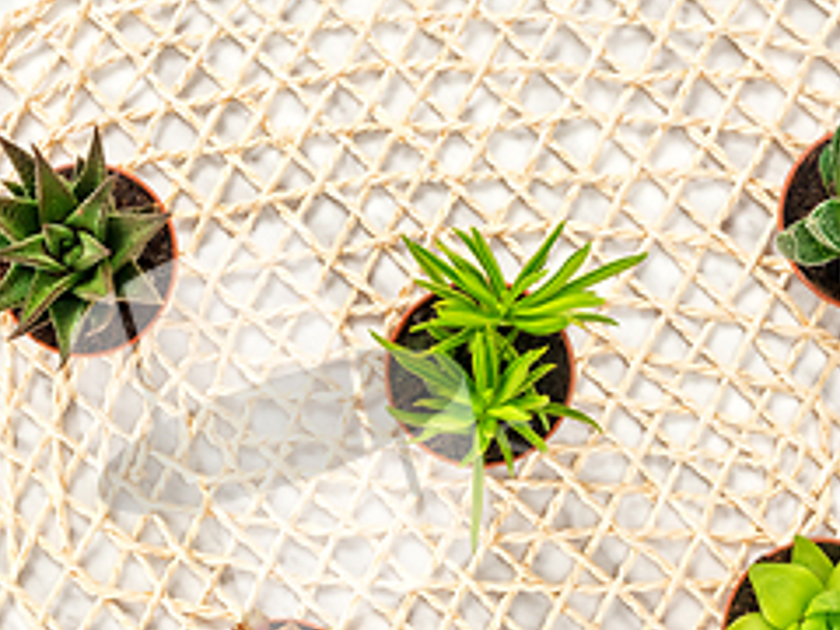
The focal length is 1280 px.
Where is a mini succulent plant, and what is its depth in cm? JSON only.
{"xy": [491, 348], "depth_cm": 35.4}
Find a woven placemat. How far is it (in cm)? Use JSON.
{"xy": [593, 544], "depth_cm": 40.5}
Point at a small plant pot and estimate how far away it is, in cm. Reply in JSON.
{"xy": [817, 190], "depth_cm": 40.0}
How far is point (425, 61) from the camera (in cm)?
41.4
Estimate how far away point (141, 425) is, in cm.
40.7
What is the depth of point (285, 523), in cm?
40.5
